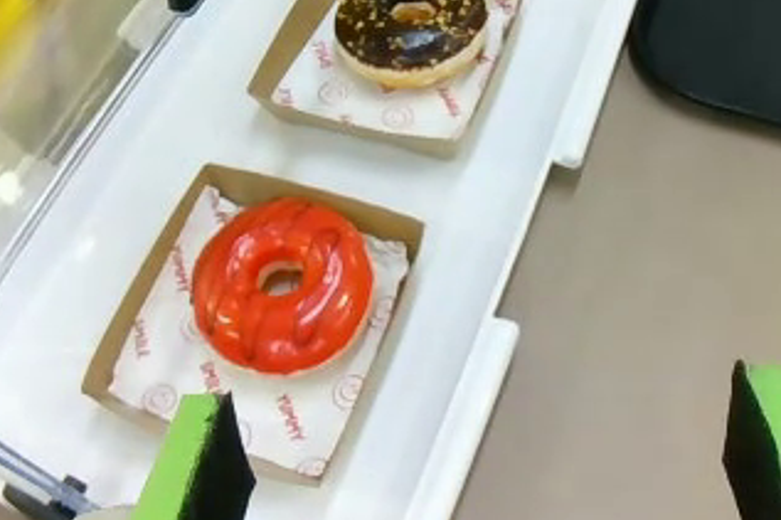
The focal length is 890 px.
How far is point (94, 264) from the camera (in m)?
0.481
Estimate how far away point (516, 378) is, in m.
0.431
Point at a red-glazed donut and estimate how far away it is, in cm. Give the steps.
Pixel: (272, 333)
Endpoints: (193, 285), (370, 285)
Apparent span = 370 - 193 = 177 px
Actual span ≈ 8.9 cm
Distance from the camera = focal length * actual span / apparent span = 890 * 8.9 / 177 = 44.8 cm
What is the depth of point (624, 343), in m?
0.438
